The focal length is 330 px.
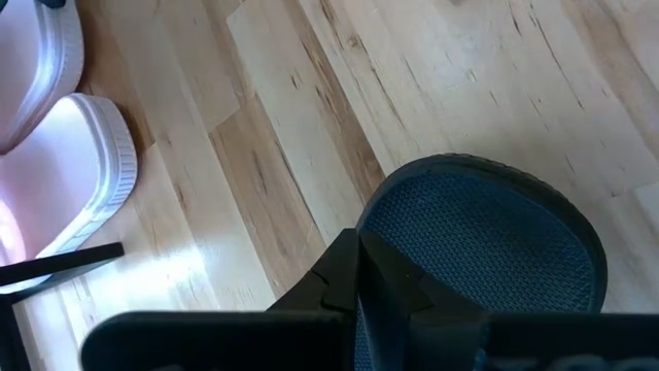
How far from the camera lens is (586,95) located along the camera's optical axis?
0.396 feet

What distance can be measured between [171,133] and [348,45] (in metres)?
0.13

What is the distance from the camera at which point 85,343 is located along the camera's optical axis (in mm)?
35

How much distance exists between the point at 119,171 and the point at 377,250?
0.666 ft

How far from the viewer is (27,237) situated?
27.3cm

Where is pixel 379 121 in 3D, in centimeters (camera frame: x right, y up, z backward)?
(2.2, 3.1, -15.6)

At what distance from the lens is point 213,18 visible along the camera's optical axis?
19.5 cm

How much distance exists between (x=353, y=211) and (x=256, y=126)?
0.241 feet

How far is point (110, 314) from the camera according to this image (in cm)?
26.2

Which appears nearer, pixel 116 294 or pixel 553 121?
pixel 553 121

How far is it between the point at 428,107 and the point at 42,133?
0.881 ft

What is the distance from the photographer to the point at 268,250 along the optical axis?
7.47 inches

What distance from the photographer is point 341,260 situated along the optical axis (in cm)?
8.1

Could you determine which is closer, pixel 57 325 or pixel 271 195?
pixel 271 195

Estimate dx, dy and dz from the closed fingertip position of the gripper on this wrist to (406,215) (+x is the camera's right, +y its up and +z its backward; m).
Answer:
(0.019, 0.008, -0.020)

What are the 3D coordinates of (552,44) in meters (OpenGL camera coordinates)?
(0.083, 0.054, -0.124)

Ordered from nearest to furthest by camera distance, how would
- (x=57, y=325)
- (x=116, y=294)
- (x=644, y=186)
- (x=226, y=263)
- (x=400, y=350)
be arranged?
(x=400, y=350) → (x=644, y=186) → (x=226, y=263) → (x=116, y=294) → (x=57, y=325)

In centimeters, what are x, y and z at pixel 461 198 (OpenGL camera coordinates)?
(4.6, -0.4, -11.9)

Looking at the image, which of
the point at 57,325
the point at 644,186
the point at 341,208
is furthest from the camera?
the point at 57,325

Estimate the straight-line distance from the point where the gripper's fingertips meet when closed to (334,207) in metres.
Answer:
0.06

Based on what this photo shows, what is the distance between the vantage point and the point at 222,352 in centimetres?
3.6

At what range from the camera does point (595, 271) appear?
0.10 metres

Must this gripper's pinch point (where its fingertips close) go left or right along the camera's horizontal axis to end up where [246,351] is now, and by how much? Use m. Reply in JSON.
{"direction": "left", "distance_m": 0.019}

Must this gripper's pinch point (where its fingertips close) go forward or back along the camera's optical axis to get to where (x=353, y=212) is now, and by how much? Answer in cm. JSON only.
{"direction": "forward", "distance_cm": 5.5}

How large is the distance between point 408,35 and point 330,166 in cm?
7.0

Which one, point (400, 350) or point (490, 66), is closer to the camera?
point (400, 350)

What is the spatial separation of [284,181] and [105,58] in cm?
17.9
